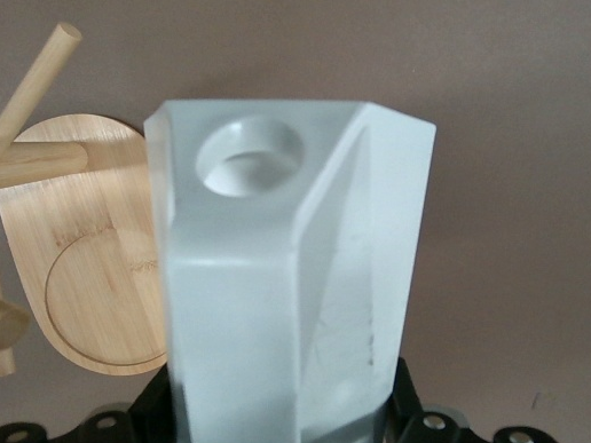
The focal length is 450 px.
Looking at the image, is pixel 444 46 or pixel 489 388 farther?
pixel 489 388

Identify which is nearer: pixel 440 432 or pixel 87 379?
pixel 440 432

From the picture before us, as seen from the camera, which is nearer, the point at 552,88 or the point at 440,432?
the point at 440,432

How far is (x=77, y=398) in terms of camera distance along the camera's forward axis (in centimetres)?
39.2

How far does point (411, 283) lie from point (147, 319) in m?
0.24

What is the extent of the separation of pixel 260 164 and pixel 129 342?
323 millimetres

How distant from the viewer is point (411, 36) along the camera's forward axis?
0.37 metres

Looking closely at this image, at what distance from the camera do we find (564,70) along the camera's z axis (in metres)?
0.39

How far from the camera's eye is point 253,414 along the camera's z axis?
0.363 feet

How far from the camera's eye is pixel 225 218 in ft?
0.32

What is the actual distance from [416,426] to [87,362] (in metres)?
0.34

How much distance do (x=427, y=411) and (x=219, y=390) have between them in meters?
0.06

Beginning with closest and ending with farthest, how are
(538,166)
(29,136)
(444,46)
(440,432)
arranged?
(440,432)
(29,136)
(444,46)
(538,166)

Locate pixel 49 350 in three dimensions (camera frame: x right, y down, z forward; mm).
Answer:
(-208, 110, 382)

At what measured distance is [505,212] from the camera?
0.41 meters

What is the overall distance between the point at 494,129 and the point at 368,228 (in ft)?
1.07

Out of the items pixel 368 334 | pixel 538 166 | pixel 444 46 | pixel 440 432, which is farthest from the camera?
pixel 538 166

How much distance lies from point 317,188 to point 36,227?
324 mm

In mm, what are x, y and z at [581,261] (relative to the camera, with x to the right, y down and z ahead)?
(286, 40, 430)

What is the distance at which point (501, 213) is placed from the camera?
1.347 ft

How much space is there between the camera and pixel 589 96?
401mm

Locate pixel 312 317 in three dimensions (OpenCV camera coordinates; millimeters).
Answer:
(5, 27, 125)

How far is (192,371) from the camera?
10.7 cm
